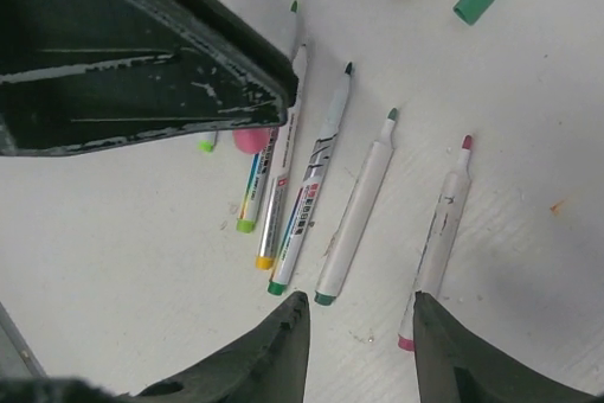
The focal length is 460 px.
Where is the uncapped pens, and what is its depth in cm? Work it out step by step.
Pixel: (359, 203)
Edges: (322, 303), (397, 109)
Size in pixels = sqrt((397 - 322)^2 + (303 - 109)^2) = 208 px
True size: about 11.1 cm
Depth = focal length * true size / size in pixels = 460 * 11.1 / 208 = 24.5 cm
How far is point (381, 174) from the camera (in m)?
0.244
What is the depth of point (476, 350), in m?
0.096
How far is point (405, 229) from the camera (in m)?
0.245
